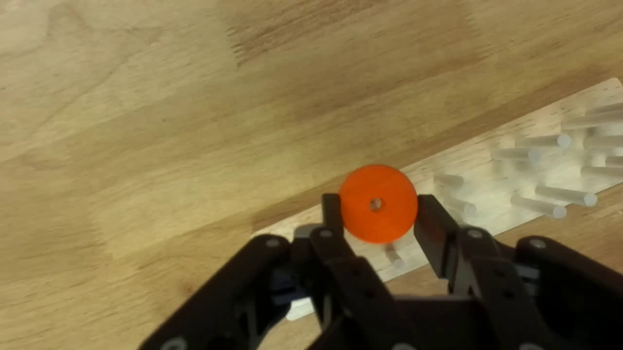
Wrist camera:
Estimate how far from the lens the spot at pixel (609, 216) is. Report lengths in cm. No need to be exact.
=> Approximately 20cm
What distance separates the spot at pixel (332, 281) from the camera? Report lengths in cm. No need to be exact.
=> Approximately 10cm
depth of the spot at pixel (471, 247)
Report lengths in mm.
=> Approximately 116mm
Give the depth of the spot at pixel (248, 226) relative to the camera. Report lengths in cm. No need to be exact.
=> Approximately 21cm
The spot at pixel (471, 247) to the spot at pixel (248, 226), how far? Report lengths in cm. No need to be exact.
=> Approximately 13cm
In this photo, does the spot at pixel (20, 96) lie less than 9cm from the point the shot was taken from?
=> No
